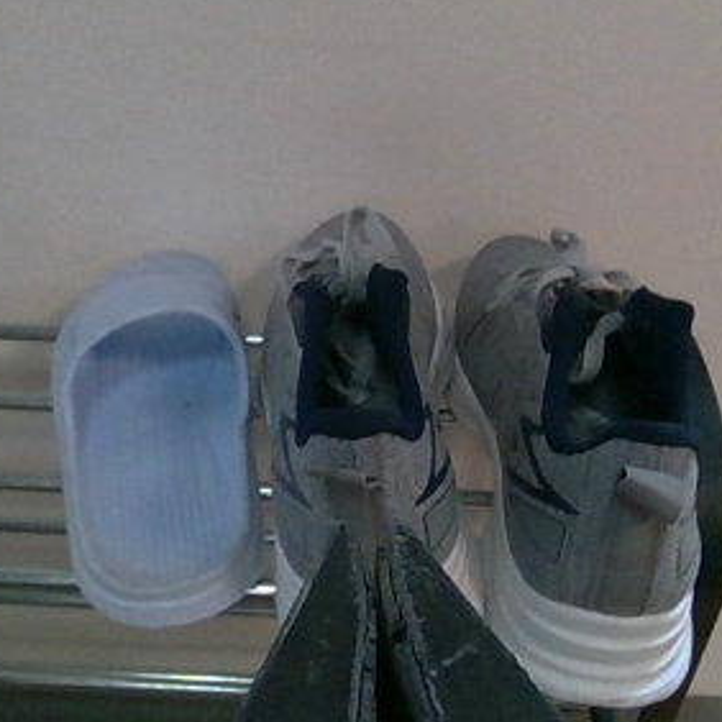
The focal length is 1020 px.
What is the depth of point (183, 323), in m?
0.499
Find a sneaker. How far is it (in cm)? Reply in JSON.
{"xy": [577, 357], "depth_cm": 39.0}
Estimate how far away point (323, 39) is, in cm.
49.2
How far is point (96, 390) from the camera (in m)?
0.482
